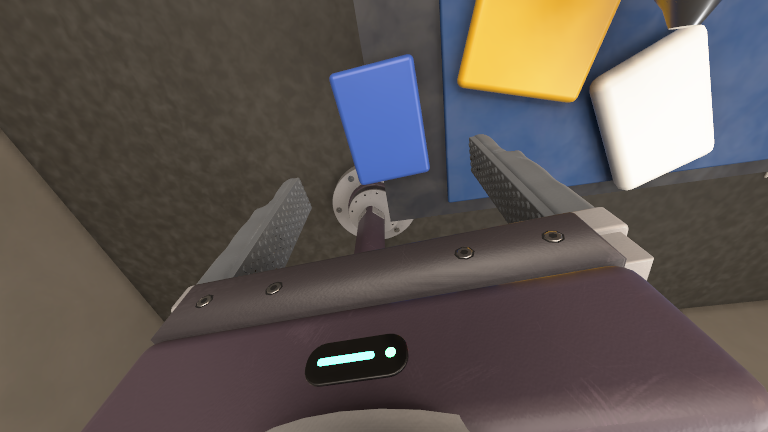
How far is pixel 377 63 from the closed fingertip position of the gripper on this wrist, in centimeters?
16.3

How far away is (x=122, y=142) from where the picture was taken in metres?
1.087

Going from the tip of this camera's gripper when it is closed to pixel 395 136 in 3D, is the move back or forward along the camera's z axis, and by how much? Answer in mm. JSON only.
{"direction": "forward", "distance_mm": 136}

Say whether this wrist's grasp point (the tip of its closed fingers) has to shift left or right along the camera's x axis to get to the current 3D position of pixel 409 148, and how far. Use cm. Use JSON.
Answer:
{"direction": "right", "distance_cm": 2.9}

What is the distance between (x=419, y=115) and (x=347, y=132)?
3.26 inches

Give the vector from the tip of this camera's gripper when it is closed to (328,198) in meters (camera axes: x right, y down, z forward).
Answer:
(-0.242, -0.049, 1.032)

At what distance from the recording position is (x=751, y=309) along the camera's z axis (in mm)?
1517

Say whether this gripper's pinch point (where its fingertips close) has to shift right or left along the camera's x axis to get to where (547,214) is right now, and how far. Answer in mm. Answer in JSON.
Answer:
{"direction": "right", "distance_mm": 52}

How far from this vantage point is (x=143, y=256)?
137.8 cm

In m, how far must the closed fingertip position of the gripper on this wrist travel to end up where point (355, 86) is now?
0.157

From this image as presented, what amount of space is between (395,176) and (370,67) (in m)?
0.122

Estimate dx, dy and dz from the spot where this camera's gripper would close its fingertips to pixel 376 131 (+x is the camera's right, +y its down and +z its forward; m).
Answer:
(-0.009, -0.069, 0.133)

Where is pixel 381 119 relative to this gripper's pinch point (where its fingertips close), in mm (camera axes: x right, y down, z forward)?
(-3, -80, 126)

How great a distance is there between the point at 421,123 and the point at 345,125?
85mm

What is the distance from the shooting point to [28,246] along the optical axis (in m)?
1.092

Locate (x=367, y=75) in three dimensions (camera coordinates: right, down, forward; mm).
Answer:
(-17, -144, 287)

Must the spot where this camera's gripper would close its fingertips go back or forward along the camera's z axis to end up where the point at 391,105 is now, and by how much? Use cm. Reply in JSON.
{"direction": "forward", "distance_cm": 11.9}

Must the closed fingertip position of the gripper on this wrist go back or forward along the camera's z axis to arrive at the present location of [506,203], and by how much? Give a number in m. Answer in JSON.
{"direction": "back", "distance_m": 0.060}

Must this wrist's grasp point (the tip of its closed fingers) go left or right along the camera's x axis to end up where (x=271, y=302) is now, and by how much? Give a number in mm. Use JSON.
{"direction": "left", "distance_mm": 29}

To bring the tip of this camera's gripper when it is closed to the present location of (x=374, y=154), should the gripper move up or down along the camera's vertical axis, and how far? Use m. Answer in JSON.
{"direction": "up", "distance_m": 0.046}
